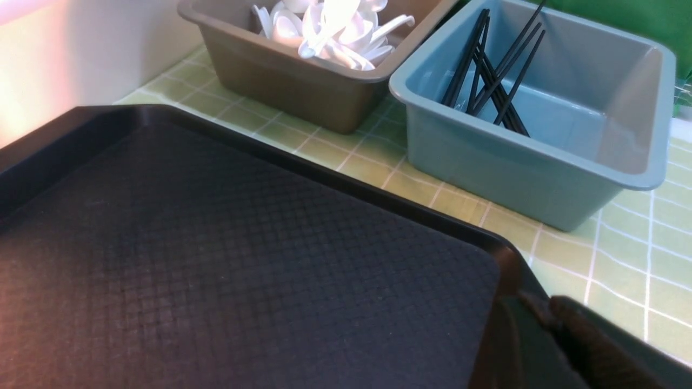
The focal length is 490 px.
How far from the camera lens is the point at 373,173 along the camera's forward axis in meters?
0.435

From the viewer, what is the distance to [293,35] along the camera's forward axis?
1.572ft

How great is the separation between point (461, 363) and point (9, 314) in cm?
27.7

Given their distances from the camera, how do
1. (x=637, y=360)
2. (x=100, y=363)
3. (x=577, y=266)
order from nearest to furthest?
(x=637, y=360) → (x=100, y=363) → (x=577, y=266)

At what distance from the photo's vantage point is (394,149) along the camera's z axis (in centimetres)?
46.5

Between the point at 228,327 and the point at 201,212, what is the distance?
0.103 m

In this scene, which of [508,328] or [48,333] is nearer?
[508,328]

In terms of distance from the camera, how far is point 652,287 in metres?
0.378

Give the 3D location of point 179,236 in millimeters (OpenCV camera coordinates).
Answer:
(-119, 25, 353)

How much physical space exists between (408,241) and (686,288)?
22.0 centimetres

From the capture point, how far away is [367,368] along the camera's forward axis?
0.296 meters

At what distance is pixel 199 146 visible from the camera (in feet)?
1.395

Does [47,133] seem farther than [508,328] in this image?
Yes

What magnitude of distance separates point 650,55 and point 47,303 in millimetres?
571

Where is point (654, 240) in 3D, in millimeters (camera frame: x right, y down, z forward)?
(262, 33, 416)

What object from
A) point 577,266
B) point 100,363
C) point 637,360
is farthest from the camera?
point 577,266

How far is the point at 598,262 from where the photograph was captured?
0.390 metres

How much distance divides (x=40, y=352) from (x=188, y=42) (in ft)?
1.149

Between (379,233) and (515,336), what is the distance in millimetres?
277

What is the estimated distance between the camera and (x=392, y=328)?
31.8 centimetres

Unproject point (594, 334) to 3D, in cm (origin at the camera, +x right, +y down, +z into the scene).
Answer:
(5.0, 2.7, 9.8)

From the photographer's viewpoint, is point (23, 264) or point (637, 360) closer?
point (637, 360)

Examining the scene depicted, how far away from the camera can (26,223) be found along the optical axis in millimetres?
343
